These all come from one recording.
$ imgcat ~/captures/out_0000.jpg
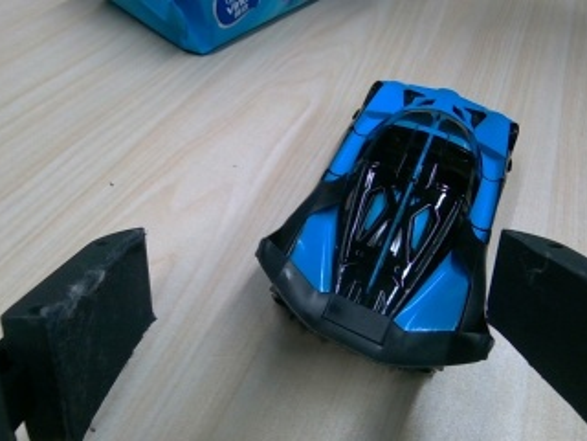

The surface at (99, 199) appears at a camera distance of 16.9 cm.
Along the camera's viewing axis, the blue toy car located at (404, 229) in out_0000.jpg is 12.9 cm out.
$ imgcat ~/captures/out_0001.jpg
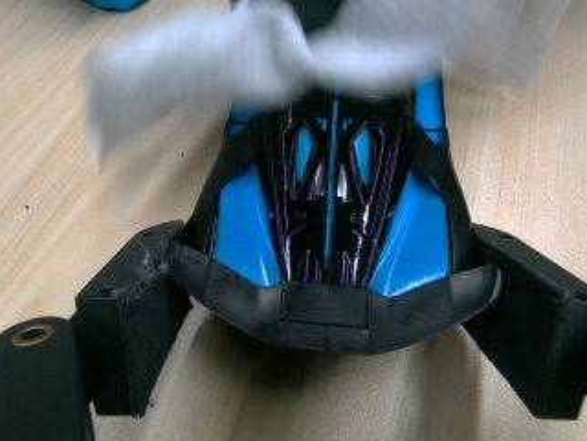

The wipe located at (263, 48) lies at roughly 8.2 cm from the camera.
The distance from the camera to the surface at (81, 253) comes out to 12.3 cm.
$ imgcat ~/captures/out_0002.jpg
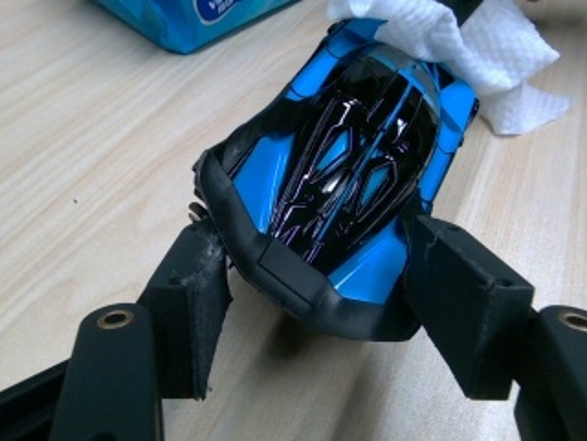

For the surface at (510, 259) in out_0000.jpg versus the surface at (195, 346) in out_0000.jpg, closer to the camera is the surface at (510, 259) in out_0000.jpg.
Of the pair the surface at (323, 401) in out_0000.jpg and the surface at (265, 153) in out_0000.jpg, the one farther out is the surface at (265, 153) in out_0000.jpg.
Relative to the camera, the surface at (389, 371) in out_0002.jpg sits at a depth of 12.0 cm.
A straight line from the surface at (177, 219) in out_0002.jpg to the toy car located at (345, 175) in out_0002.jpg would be 7.9 cm long.
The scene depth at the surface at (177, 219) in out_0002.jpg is 15.2 cm.
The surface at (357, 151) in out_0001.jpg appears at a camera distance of 8.5 cm.
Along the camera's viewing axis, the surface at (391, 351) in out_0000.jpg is 10.2 cm out.
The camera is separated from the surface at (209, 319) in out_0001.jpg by 11.1 cm.
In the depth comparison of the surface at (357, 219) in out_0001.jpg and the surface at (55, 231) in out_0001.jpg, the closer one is the surface at (357, 219) in out_0001.jpg.
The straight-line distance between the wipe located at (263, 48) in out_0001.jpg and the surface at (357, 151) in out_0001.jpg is 2.9 cm.
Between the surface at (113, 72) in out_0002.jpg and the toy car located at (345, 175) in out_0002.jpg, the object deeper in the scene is the surface at (113, 72) in out_0002.jpg.
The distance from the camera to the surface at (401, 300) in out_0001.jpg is 7.0 cm.
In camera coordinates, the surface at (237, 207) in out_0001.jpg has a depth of 8.1 cm.
